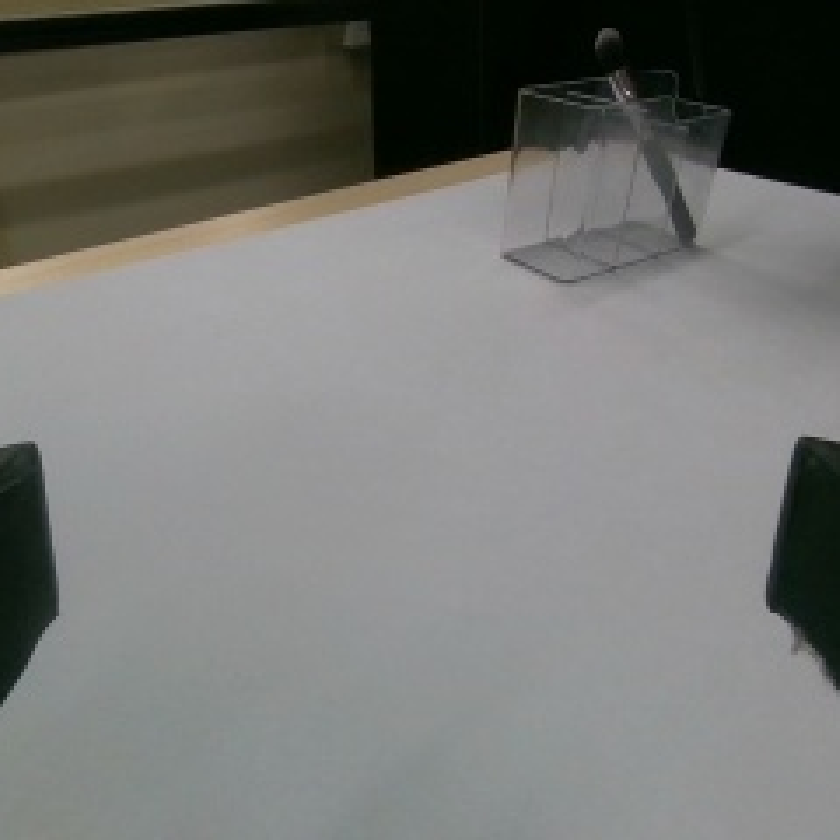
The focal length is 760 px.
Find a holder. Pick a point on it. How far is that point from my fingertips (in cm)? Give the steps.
Where the fingertips would meet: at (406, 464), depth ≈ 11.2 cm
Holder: at (614, 176), depth ≈ 42.1 cm
Ahead = object depth - fingertip depth = 42.1 - 11.2 = 30.9 cm
Right of the fingertips ≈ 14.6 cm
Down from the fingertips ≈ -14.2 cm
Distance = sqrt(ahead^2 + right^2 + down^2) = sqrt(30.9^2 + 14.6^2 + (-14.2)^2) = 37.0 cm
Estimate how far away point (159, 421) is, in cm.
32.8
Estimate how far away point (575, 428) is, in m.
0.32
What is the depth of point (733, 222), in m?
0.54
